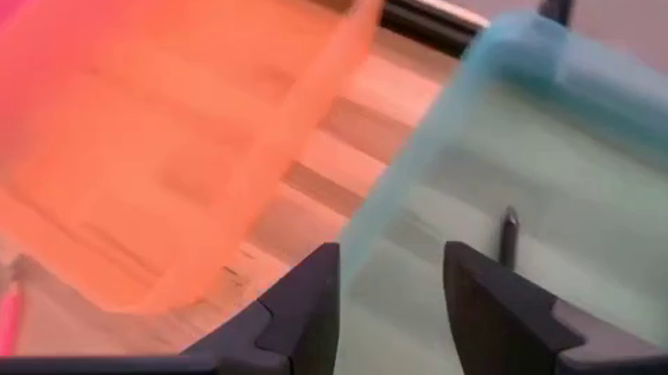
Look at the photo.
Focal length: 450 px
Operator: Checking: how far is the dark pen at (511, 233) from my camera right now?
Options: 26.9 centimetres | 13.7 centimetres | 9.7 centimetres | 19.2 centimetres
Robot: 26.9 centimetres
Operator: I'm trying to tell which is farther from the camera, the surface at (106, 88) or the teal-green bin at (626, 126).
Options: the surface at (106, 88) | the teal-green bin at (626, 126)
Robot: the surface at (106, 88)
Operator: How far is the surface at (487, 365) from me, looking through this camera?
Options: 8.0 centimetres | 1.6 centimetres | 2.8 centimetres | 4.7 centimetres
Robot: 8.0 centimetres
